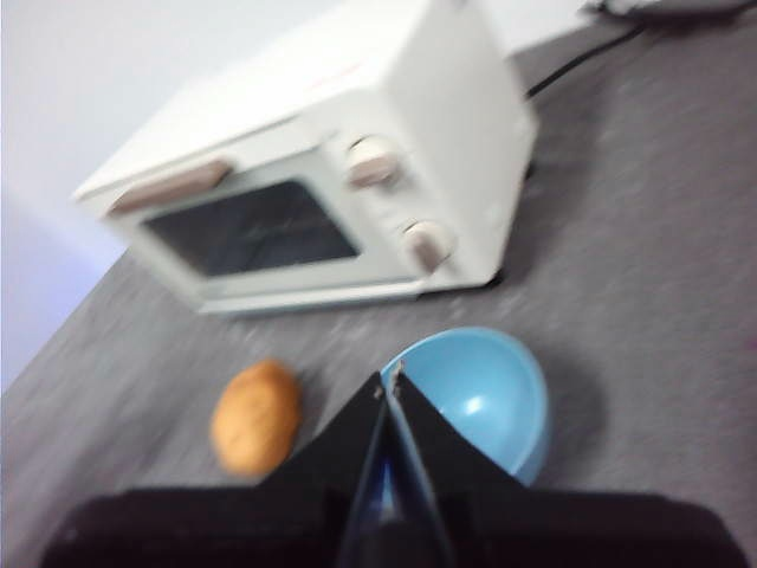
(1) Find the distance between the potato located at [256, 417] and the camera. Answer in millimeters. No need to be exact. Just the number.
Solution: 404
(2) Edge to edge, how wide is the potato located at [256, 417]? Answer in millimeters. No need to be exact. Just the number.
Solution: 67
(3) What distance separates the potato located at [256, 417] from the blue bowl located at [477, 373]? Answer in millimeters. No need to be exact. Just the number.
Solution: 172
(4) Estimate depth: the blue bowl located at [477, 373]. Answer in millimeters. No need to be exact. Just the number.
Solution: 354
